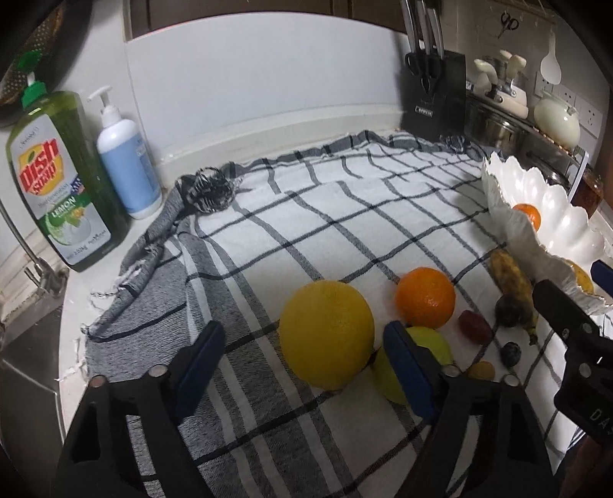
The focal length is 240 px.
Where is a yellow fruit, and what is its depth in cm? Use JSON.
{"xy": [326, 324], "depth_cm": 11.0}
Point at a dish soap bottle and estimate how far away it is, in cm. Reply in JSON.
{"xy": [122, 149], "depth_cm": 18.6}
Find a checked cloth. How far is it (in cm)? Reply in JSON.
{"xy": [360, 210], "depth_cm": 24.7}
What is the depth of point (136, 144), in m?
0.199
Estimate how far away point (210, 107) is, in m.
0.273
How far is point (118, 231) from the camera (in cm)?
22.7
